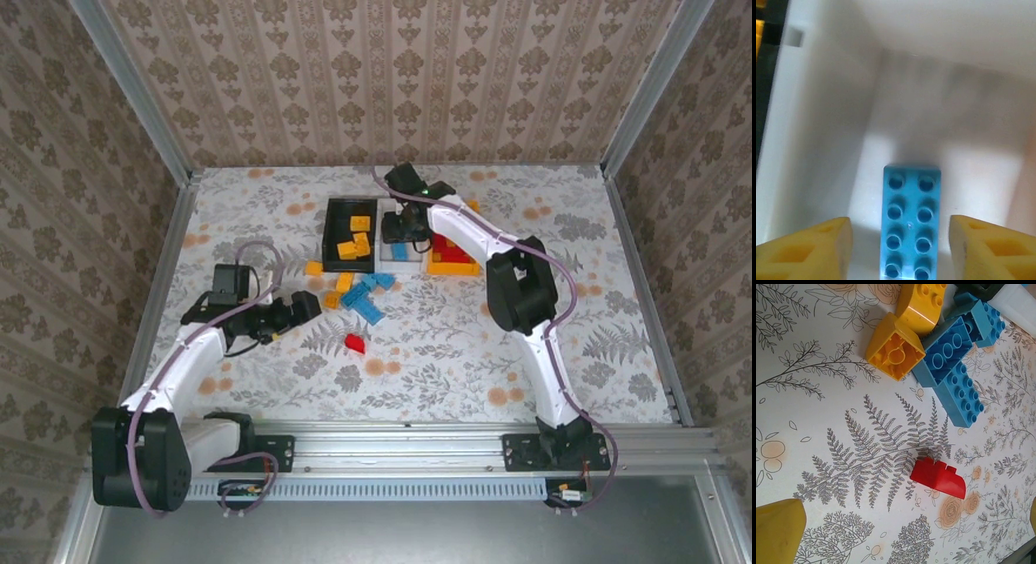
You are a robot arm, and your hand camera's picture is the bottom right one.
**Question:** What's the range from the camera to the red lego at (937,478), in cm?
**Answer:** Estimated at 19.1 centimetres.

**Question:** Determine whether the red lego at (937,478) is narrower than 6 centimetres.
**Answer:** Yes.

